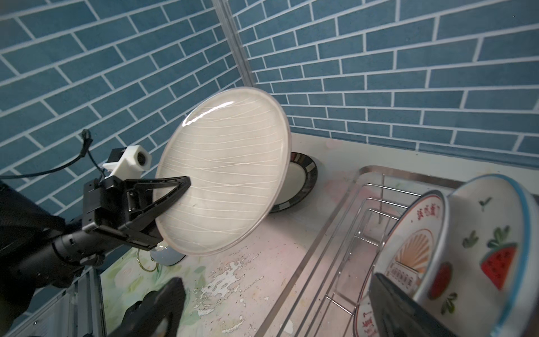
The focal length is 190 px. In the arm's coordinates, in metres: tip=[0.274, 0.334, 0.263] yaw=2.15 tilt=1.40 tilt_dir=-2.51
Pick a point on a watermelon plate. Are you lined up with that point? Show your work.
Watermelon plate: pixel (490, 242)
Where the gripper would land if lowered straight down: below the picture
Error right in the picture ≈ 0.160 m
Error up in the picture ≈ 0.047 m
Picture right, in the arm's axes = (cos(yaw), sin(yaw)) = (cos(2.15), sin(2.15)) = (-0.547, 0.837)
Picture up, in the arm's axes = (-sin(yaw), cos(yaw)) = (-0.837, -0.547)
Move = error right · picture right + error up · picture up = 0.160 · (-0.547, 0.837) + 0.047 · (-0.837, -0.547) = (-0.127, 0.108) m
Goal = tip + move = (0.274, 0.334) + (-0.127, 0.108) = (0.147, 0.442) m
Distance to move = √((-0.127)² + 0.108²) = 0.167 m
Lined up (within 0.02 m)? 0.167 ≥ 0.02, so no
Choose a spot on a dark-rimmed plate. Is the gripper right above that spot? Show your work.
Dark-rimmed plate: pixel (303, 180)
Where the gripper would land if lowered straight down: below the picture
Error right in the picture ≈ 0.017 m
Error up in the picture ≈ 0.349 m
Picture right, in the arm's axes = (cos(yaw), sin(yaw)) = (cos(2.15), sin(2.15)) = (-0.547, 0.837)
Picture up, in the arm's axes = (-sin(yaw), cos(yaw)) = (-0.837, -0.547)
Move = error right · picture right + error up · picture up = 0.017 · (-0.547, 0.837) + 0.349 · (-0.837, -0.547) = (-0.301, -0.177) m
Goal = tip + move = (0.274, 0.334) + (-0.301, -0.177) = (-0.027, 0.157) m
Distance to move = √((-0.301)² + (-0.177)²) = 0.349 m
Lined up (within 0.02 m)? 0.349 ≥ 0.02, so no
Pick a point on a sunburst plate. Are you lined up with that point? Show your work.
Sunburst plate: pixel (409, 256)
Where the gripper would land if lowered straight down: below the picture
Error right in the picture ≈ 0.122 m
Error up in the picture ≈ 0.081 m
Picture right, in the arm's axes = (cos(yaw), sin(yaw)) = (cos(2.15), sin(2.15)) = (-0.547, 0.837)
Picture up, in the arm's axes = (-sin(yaw), cos(yaw)) = (-0.837, -0.547)
Move = error right · picture right + error up · picture up = 0.122 · (-0.547, 0.837) + 0.081 · (-0.837, -0.547) = (-0.135, 0.058) m
Goal = tip + move = (0.274, 0.334) + (-0.135, 0.058) = (0.139, 0.392) m
Distance to move = √((-0.135)² + 0.058²) = 0.147 m
Lined up (within 0.02 m)? 0.147 ≥ 0.02, so no
